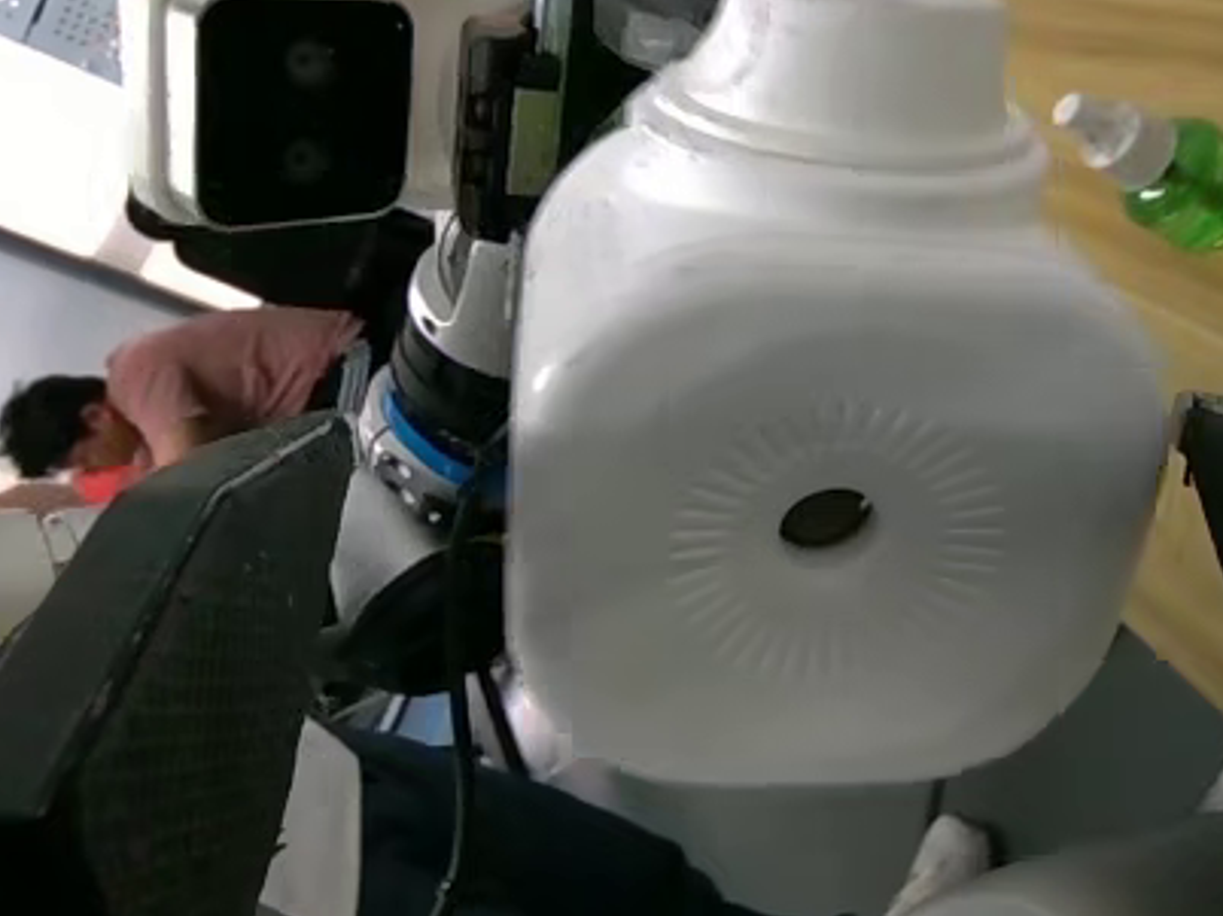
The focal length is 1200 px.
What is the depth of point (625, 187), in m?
0.10
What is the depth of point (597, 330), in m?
0.09
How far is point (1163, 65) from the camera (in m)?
0.52
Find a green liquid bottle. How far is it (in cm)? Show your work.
Pixel: (1194, 181)
Opposite edges: (1126, 209), (1177, 119)
Size in pixels = sqrt((1177 - 1126)^2 + (209 - 119)^2) = 103 px
True size: about 3.7 cm
Distance from the camera = focal length * true size / size in pixels = 1200 * 3.7 / 103 = 43.1 cm
